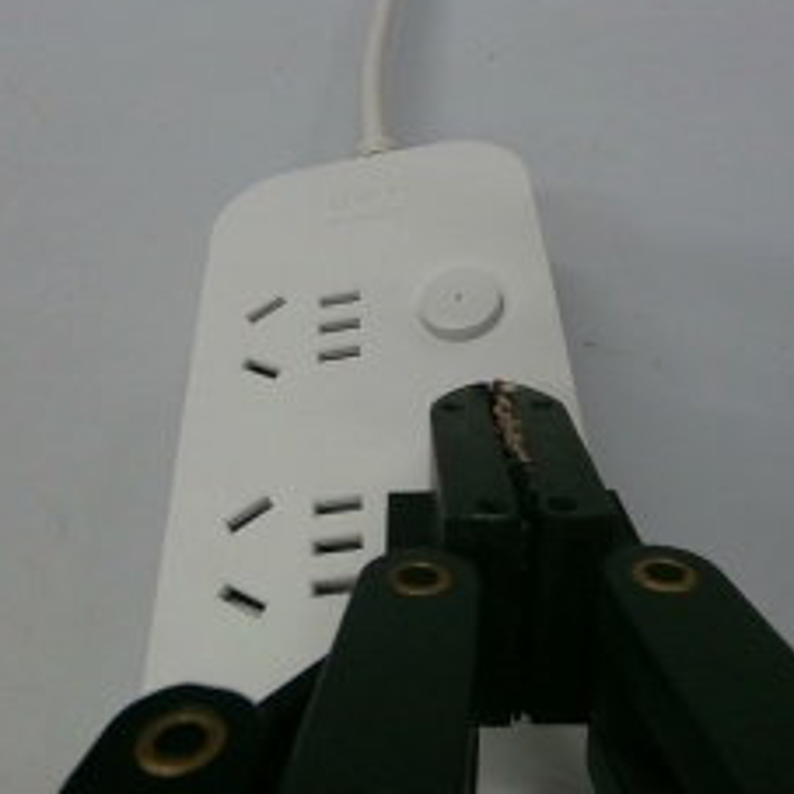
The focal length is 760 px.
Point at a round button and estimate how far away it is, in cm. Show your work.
Location: (463, 306)
Endpoints: (421, 306), (501, 306)
Apparent size = 501 - 421 = 80 px
Real size ≈ 1.4 cm
Depth = focal length × real size / apparent size = 760 × 1.4 / 80 = 13.3 cm
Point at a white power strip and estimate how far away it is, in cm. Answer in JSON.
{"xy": [379, 295], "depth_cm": 14.0}
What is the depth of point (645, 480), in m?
0.142
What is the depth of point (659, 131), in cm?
19.4
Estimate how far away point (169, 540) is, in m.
0.120
